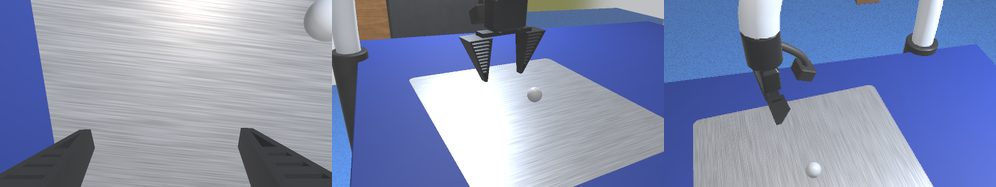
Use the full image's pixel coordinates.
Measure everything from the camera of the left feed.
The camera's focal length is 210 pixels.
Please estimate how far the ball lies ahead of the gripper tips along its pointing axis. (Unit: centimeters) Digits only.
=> 6.5
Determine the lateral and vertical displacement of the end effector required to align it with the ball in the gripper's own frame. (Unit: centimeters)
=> right 9.2, up 3.8
